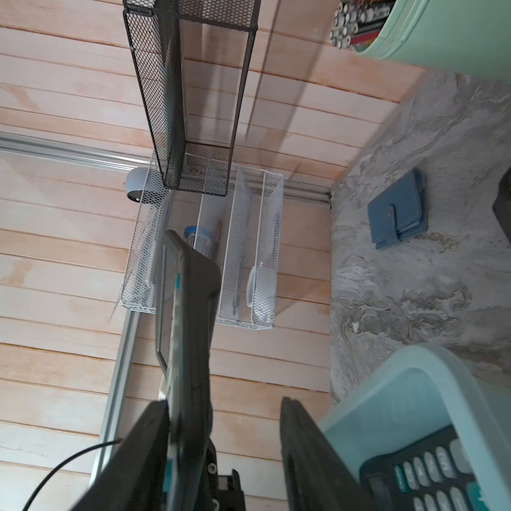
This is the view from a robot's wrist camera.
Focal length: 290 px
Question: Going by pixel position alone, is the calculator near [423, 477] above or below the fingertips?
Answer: below

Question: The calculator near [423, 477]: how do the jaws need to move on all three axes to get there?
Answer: right 5.5 inches; down 5.4 inches; forward 2.1 inches

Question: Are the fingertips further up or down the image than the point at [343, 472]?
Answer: up

